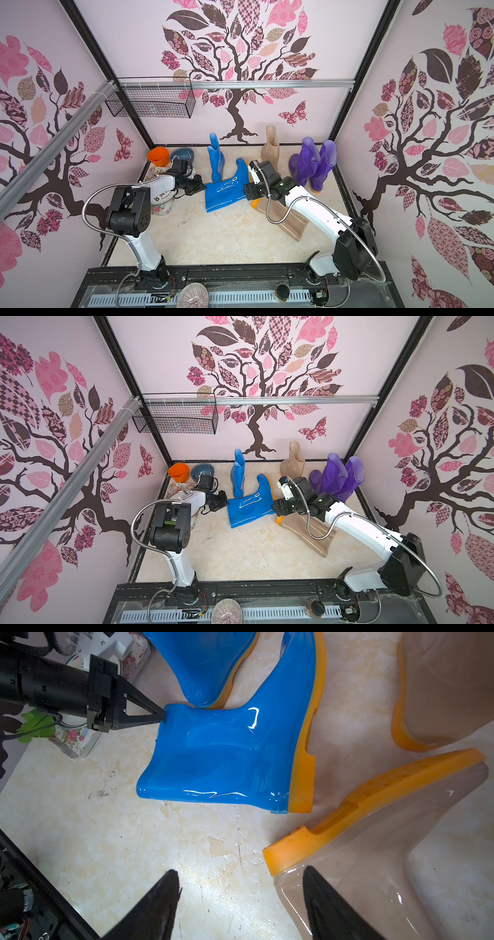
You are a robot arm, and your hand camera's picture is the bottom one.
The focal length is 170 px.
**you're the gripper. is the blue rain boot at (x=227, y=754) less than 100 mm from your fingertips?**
no

